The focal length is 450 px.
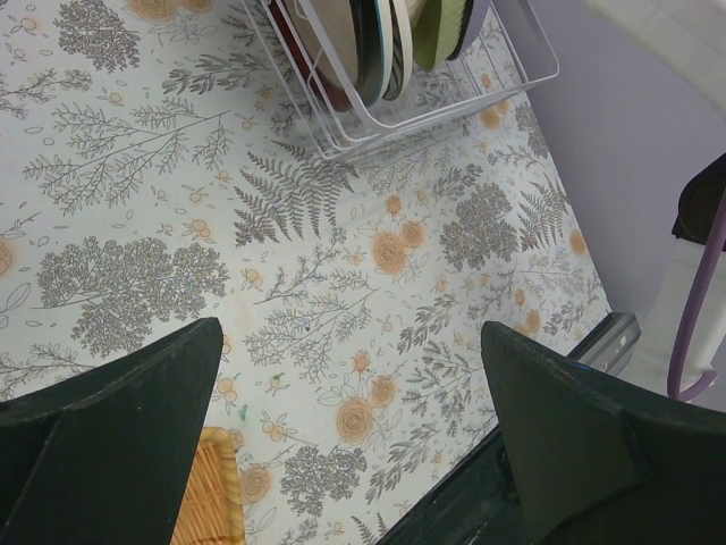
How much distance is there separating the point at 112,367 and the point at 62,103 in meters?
0.32

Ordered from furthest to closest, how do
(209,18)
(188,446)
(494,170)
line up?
(494,170) → (209,18) → (188,446)

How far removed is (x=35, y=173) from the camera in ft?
1.02

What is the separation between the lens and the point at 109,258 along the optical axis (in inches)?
12.88

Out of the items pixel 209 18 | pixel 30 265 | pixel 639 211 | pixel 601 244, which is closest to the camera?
pixel 30 265

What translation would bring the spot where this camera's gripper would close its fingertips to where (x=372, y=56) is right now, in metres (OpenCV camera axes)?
(0.015, -0.174, 0.165)

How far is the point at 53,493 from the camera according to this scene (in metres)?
0.07

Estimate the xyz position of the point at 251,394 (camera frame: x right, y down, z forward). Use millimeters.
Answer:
(-85, 97, 367)

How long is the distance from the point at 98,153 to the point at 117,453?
0.32 meters

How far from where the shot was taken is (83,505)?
7.5cm

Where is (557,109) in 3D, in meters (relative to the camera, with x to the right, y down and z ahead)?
(0.314, -0.258, 0.681)

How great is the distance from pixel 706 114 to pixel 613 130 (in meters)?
0.11

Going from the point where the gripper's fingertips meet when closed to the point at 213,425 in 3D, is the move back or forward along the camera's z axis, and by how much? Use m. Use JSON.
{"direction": "forward", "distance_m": 0.198}

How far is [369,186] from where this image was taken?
0.47m

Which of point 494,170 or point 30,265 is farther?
point 494,170

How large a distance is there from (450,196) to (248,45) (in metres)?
0.28

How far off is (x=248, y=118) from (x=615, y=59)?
1.696ft

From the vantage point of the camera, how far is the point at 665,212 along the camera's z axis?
24.56 inches

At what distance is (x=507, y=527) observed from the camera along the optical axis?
1.623ft

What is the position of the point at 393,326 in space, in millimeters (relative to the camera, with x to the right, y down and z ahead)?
(40, 51, 458)

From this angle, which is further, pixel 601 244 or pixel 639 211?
pixel 601 244

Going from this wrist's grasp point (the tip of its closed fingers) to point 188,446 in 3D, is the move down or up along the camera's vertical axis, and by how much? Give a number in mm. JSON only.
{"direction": "down", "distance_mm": 29}

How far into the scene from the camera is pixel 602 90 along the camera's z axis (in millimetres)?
626

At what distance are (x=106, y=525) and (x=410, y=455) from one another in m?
0.40

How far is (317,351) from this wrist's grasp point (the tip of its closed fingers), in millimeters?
264

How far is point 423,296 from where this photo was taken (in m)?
0.49

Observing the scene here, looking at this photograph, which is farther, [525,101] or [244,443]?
[525,101]
